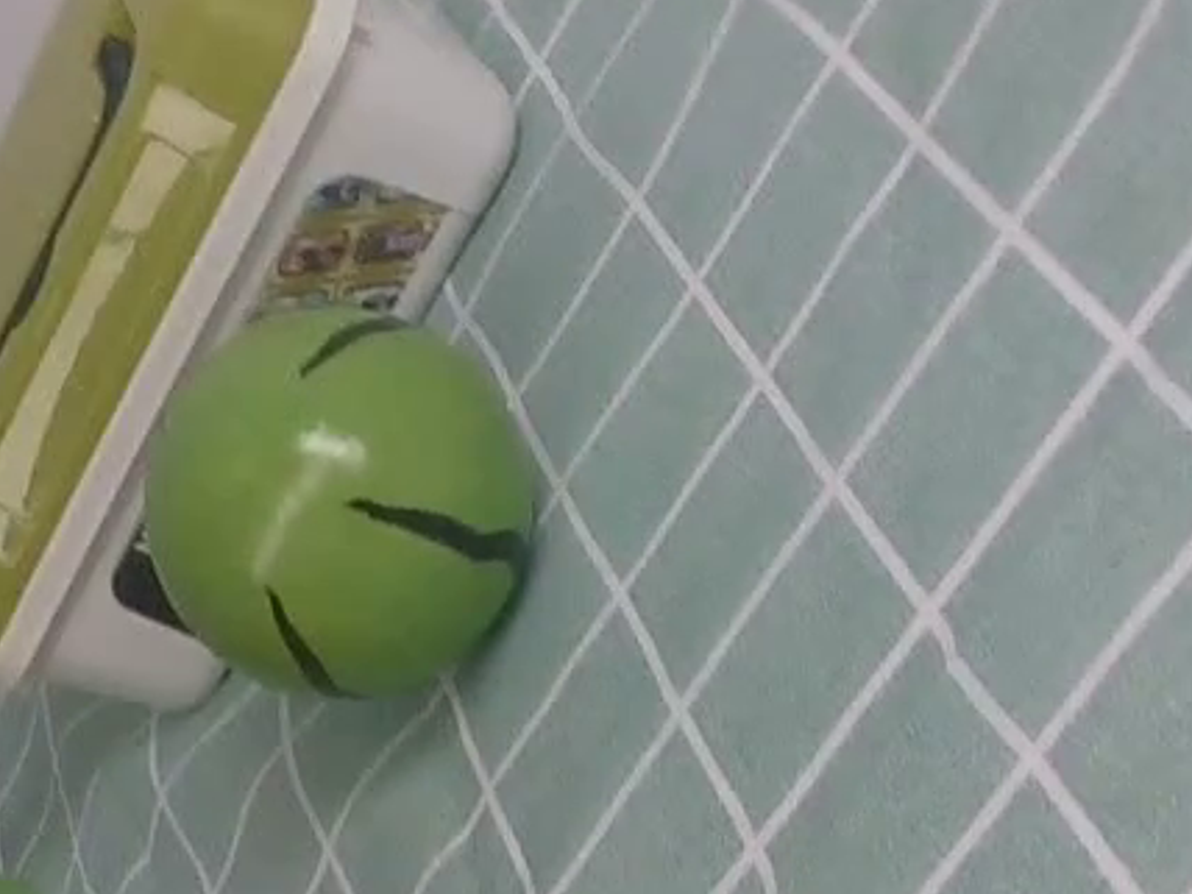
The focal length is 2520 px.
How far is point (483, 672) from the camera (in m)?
0.507
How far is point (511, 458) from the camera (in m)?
0.487
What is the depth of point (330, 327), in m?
0.481
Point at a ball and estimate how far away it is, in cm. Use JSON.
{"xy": [343, 477], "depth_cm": 46.9}
